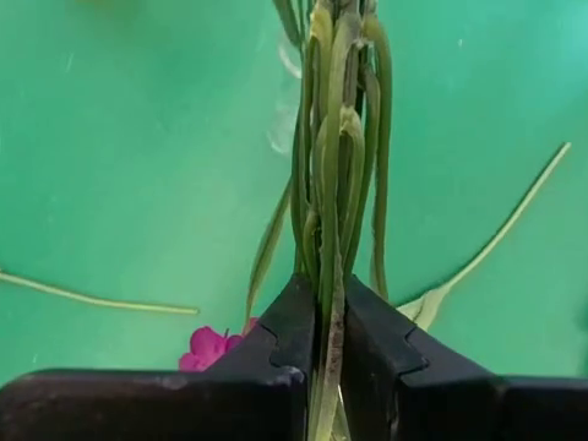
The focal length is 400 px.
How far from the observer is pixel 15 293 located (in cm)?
33.1

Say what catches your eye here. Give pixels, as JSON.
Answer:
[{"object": "bare stems", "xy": [338, 110]}]

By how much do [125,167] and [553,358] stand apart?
41.8 cm

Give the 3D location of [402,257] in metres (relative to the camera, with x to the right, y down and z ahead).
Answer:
(0.096, 0.033, 0.359)

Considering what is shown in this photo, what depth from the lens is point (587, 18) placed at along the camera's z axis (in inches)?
15.54

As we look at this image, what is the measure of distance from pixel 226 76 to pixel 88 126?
0.437ft

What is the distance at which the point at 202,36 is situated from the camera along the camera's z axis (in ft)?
1.20

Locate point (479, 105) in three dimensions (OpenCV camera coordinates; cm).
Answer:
(17.3, -10.7, 37.8)

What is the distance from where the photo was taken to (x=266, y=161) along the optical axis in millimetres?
359

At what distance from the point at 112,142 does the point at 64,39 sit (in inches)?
4.31

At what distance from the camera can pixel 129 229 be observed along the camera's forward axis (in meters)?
0.34

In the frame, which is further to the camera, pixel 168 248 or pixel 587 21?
pixel 587 21

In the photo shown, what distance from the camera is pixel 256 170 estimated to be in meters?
0.36

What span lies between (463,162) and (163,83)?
285 millimetres

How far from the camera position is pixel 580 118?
38.4 centimetres

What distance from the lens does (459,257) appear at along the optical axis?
0.36 m

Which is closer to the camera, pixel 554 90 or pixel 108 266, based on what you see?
pixel 108 266
